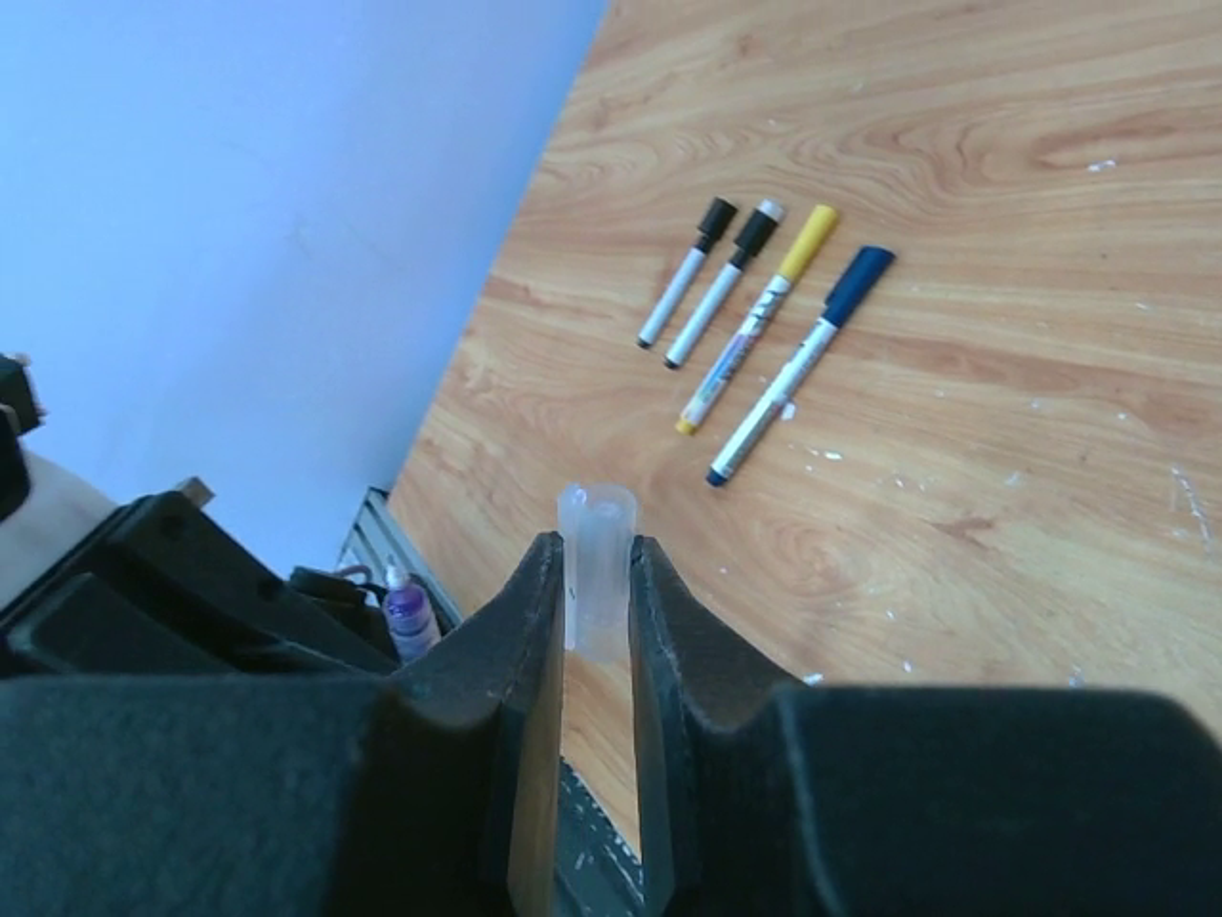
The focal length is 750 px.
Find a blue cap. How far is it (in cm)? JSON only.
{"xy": [863, 272], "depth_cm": 34.8}
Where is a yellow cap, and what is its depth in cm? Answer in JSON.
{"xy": [821, 220], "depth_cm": 38.3}
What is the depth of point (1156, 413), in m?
0.24
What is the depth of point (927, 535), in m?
0.29
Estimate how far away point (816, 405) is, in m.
0.36
